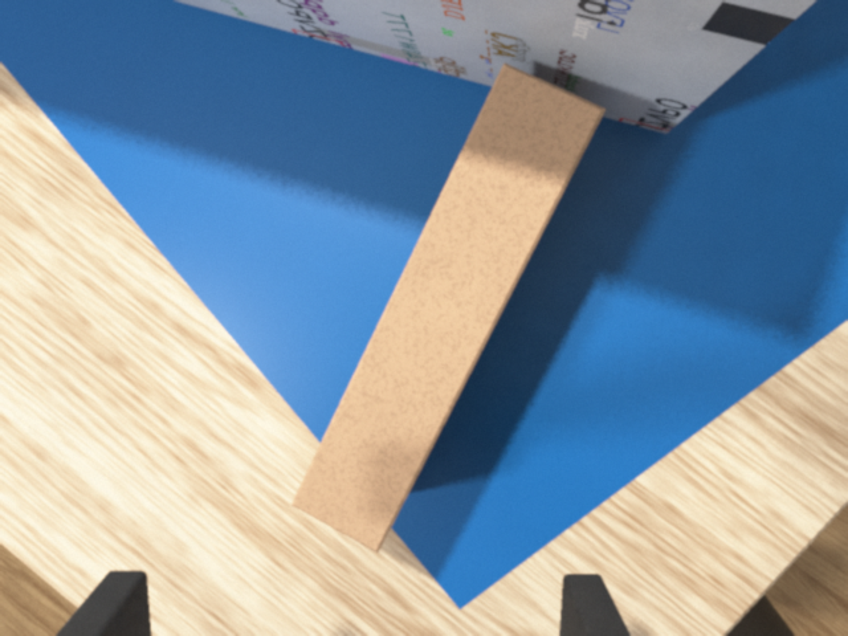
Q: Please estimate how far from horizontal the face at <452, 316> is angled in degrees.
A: 0°
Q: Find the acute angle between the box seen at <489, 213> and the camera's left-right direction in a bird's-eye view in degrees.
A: 64°
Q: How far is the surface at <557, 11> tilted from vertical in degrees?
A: 0°
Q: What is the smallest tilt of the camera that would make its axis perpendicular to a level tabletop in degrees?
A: 10°
